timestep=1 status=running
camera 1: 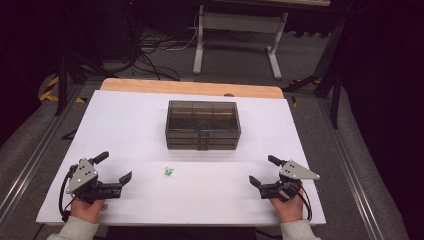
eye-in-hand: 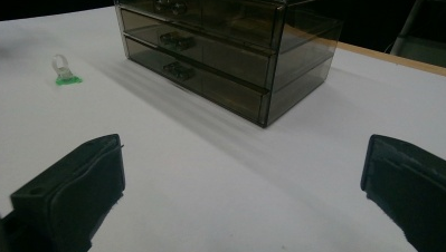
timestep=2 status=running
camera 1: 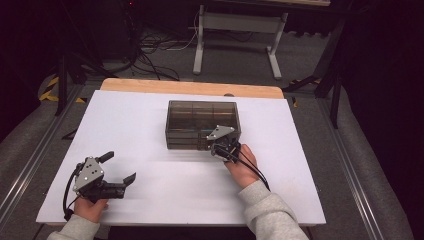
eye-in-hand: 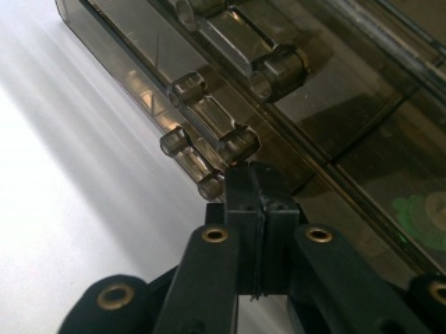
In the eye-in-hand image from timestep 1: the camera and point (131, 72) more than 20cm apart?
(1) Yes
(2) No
(1) Yes
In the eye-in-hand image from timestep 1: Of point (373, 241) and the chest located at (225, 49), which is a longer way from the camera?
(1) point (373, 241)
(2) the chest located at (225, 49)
(2) the chest located at (225, 49)
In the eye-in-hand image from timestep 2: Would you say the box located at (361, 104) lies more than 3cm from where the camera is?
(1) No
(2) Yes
(2) Yes
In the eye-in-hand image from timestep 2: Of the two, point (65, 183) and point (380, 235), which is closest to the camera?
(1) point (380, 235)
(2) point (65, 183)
(1) point (380, 235)
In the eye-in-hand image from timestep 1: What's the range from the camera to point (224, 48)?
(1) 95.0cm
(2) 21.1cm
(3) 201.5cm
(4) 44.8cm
(2) 21.1cm
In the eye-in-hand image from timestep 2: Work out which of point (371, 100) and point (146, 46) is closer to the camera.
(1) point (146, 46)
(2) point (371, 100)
(2) point (371, 100)
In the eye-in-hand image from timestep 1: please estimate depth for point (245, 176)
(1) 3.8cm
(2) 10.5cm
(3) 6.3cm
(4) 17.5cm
(4) 17.5cm
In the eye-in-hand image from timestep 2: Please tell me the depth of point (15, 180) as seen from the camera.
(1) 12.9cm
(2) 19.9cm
(1) 12.9cm
